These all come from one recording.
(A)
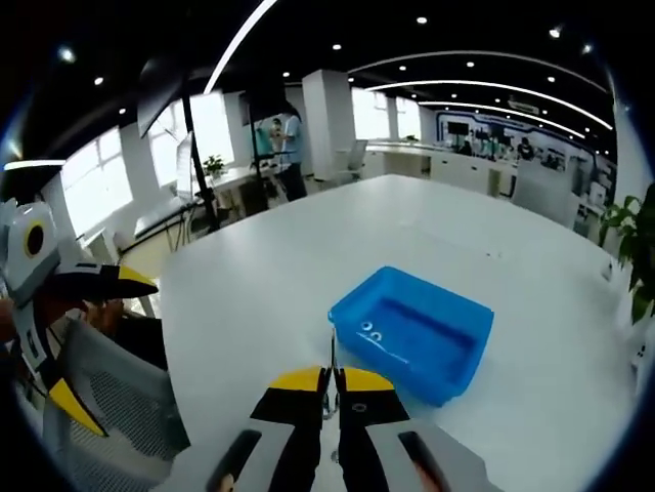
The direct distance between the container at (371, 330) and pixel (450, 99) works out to 6.225 m.
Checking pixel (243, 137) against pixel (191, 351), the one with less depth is pixel (191, 351).
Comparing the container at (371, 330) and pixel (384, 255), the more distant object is pixel (384, 255).
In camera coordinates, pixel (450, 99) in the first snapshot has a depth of 3.740 m.
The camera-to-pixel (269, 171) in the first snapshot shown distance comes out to 1.830 m.
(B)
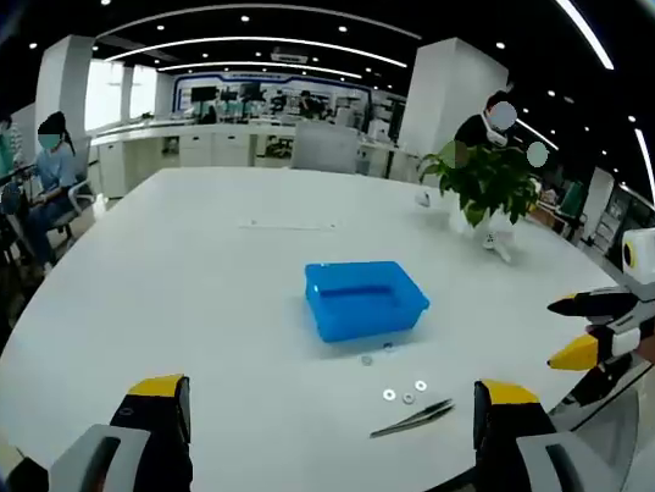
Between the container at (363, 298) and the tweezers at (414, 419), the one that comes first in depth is the tweezers.
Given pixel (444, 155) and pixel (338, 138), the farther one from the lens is pixel (338, 138).
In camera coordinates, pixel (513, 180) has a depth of 0.589 m.
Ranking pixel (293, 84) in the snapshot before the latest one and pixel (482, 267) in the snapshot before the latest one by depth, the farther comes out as pixel (293, 84) in the snapshot before the latest one.
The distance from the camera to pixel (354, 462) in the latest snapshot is 0.195 m.
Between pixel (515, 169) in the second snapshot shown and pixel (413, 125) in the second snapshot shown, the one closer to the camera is pixel (515, 169) in the second snapshot shown.
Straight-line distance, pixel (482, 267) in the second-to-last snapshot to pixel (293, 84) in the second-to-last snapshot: 4.744 m.
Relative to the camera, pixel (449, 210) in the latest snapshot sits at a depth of 0.978 m.
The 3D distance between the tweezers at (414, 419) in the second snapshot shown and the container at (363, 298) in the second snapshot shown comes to 0.219 m.
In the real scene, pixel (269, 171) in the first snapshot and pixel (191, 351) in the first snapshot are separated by 1.888 m, point to point.
